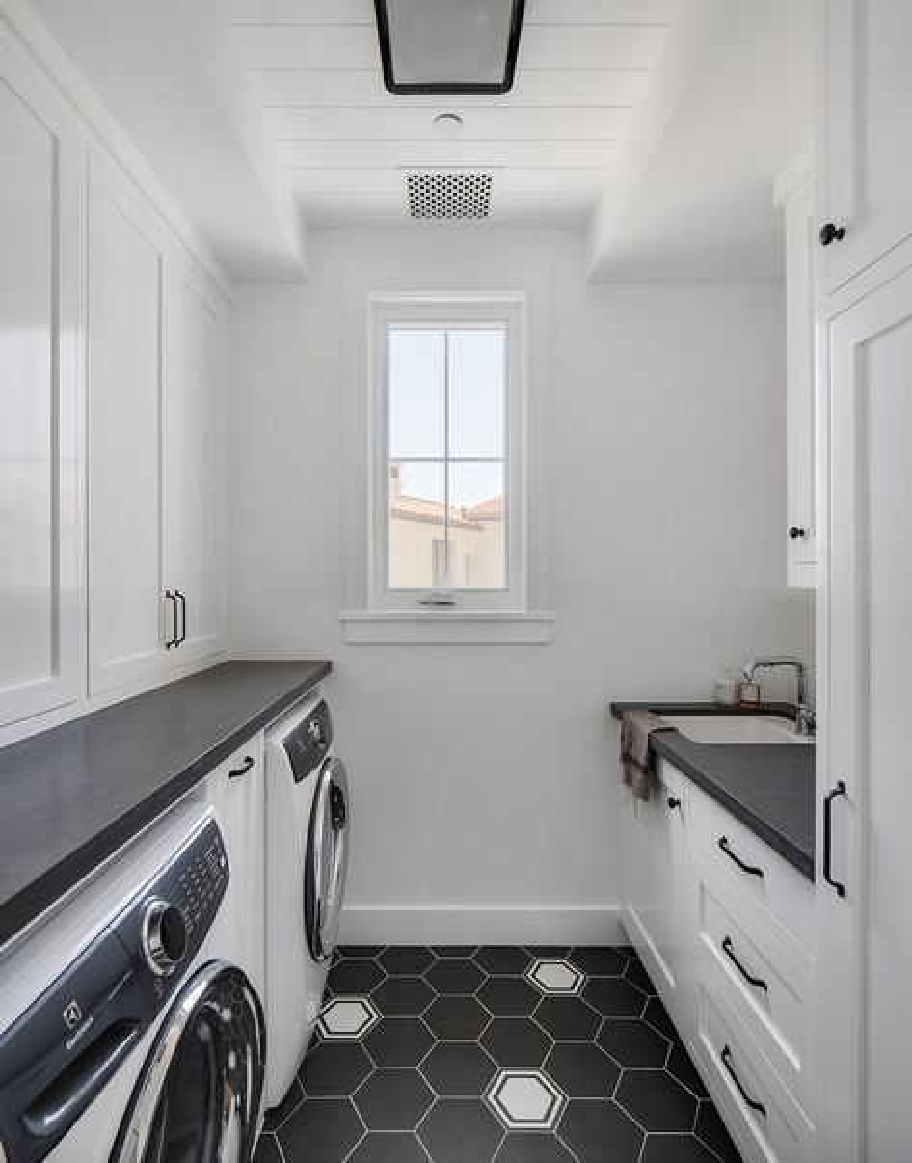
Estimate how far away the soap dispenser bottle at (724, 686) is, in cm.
228.5
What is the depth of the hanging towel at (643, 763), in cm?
202.6
